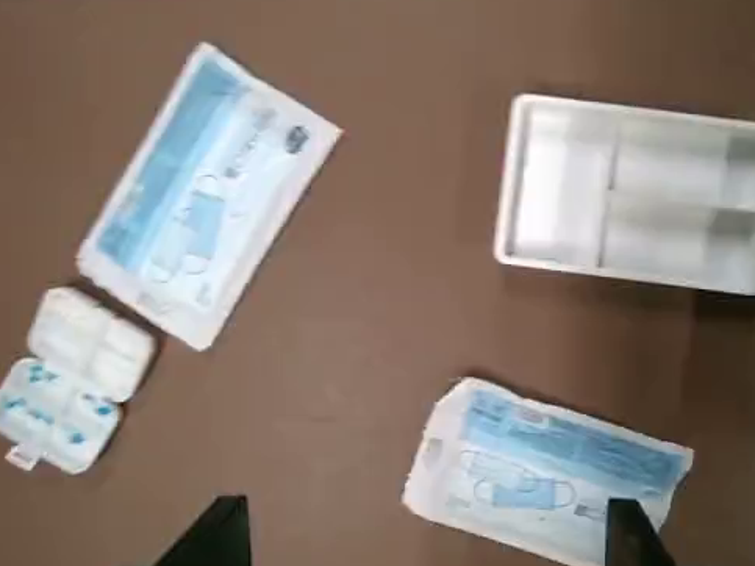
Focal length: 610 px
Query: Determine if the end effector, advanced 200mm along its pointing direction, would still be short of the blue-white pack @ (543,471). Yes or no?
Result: Yes.
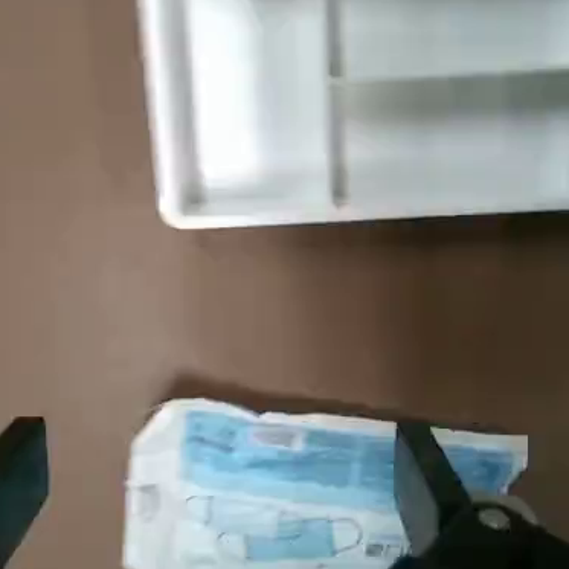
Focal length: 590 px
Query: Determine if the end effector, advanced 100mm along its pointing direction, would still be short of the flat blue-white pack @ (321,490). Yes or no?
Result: Yes.
